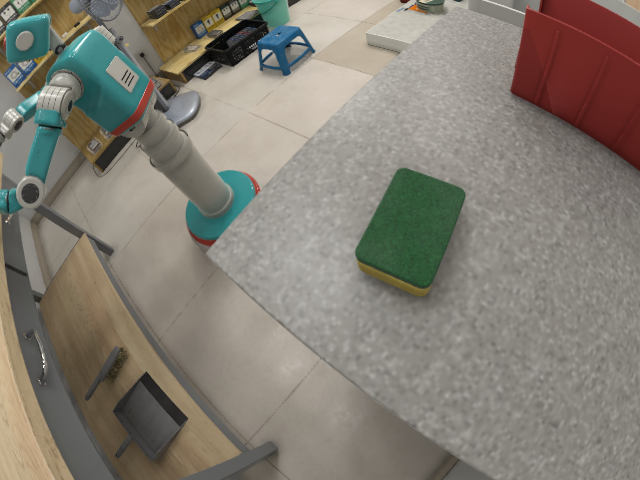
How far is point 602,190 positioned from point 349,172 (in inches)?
11.33

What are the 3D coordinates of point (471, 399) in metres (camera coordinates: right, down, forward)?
(0.118, 0.124, 0.200)

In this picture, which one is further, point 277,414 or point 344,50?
point 344,50

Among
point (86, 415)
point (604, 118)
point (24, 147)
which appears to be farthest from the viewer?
point (24, 147)

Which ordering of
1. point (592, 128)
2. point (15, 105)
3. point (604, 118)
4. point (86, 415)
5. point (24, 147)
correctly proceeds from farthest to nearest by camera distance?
1. point (24, 147)
2. point (15, 105)
3. point (86, 415)
4. point (592, 128)
5. point (604, 118)

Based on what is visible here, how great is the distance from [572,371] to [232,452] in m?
0.91

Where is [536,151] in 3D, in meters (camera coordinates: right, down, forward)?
(0.237, -0.097, 0.274)

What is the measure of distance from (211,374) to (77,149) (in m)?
2.18

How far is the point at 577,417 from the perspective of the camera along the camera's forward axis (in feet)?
0.55

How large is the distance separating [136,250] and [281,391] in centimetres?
107.0

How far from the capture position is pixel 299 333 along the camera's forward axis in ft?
0.83

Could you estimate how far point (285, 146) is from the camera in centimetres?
152.7

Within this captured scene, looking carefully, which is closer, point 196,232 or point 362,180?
point 362,180

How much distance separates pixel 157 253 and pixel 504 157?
60.67 inches

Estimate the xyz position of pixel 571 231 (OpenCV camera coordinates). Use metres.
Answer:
(0.243, -0.008, 0.232)

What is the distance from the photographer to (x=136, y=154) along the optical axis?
1.84 m

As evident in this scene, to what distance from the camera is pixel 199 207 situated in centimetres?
115.3

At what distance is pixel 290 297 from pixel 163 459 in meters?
0.99

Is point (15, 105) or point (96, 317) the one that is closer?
point (96, 317)

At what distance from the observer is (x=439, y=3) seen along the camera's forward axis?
1.63 m

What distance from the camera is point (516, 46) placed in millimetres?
353

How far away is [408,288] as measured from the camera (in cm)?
23.6

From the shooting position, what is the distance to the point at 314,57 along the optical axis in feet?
6.03
